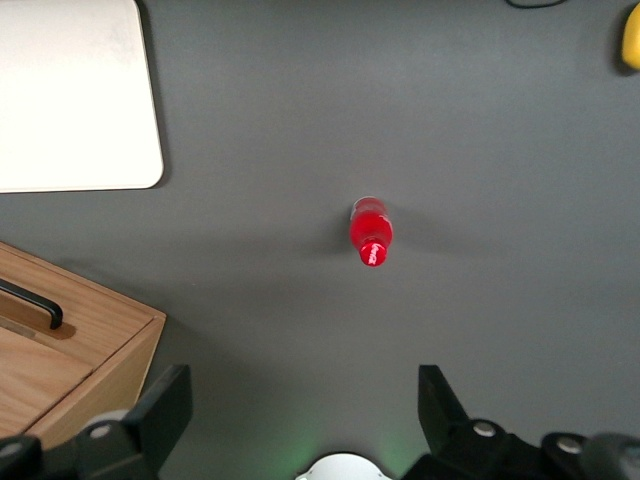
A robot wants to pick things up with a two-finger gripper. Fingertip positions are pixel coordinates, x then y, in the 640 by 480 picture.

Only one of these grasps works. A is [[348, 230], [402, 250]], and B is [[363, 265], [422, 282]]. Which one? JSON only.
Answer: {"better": "A", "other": "slips"}

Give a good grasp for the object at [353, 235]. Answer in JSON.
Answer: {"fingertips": [[348, 244], [397, 236]]}

